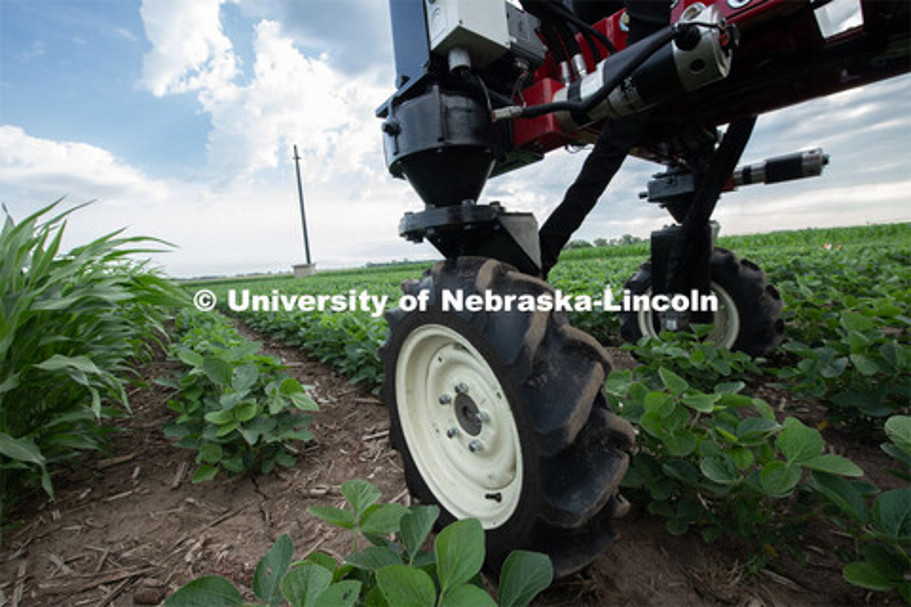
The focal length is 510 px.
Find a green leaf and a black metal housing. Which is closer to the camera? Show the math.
Green leaf: pixel (460, 552), depth ≈ 53.3 cm
Black metal housing: pixel (479, 234), depth ≈ 91.2 cm
Depths: 53.3 < 91.2
Closer to the camera: green leaf
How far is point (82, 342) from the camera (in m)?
1.240
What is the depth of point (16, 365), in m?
1.072
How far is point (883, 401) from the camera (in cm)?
93.4
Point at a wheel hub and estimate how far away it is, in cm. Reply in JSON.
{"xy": [458, 425], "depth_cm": 87.6}
